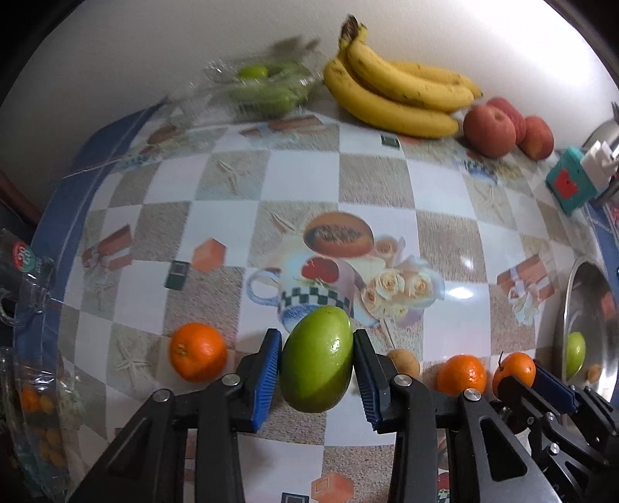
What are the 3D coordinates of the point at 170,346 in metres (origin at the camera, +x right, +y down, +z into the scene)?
(-0.090, 0.047, 0.125)

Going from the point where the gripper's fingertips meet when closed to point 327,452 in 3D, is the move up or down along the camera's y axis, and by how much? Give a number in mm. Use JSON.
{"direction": "down", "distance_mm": 86}

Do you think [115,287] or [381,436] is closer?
[381,436]

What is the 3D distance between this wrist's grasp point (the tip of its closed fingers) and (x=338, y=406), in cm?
5.7

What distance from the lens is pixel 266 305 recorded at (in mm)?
163

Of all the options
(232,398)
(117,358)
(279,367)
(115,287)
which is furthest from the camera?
(115,287)

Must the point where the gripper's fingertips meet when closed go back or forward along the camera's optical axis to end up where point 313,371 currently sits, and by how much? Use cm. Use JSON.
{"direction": "back", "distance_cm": 3.0}

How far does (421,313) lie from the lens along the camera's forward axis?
0.158 metres

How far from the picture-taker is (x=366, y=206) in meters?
0.187

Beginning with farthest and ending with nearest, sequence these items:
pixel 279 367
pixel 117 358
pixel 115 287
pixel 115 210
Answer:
1. pixel 115 210
2. pixel 115 287
3. pixel 117 358
4. pixel 279 367

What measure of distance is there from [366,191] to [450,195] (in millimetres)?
85

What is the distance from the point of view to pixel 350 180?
19.6 cm

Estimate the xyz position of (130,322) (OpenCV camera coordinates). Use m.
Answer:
(-0.159, 0.043, 0.158)

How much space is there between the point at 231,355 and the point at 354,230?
130 millimetres

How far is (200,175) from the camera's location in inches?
8.00

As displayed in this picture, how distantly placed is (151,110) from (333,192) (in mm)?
402

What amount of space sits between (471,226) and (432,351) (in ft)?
0.389

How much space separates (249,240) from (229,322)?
0.064m

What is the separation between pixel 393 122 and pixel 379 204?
11.2 centimetres

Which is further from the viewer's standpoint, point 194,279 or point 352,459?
point 194,279

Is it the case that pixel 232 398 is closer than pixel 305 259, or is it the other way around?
pixel 232 398

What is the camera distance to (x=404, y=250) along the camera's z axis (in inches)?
6.84

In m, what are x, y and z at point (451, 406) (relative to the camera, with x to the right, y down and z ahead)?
(0.049, 0.048, 0.064)

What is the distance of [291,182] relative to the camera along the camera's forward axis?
0.196 meters

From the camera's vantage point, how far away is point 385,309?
0.524ft

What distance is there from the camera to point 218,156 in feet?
0.694

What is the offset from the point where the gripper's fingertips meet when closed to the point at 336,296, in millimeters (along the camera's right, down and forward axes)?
(16, -18, 33)
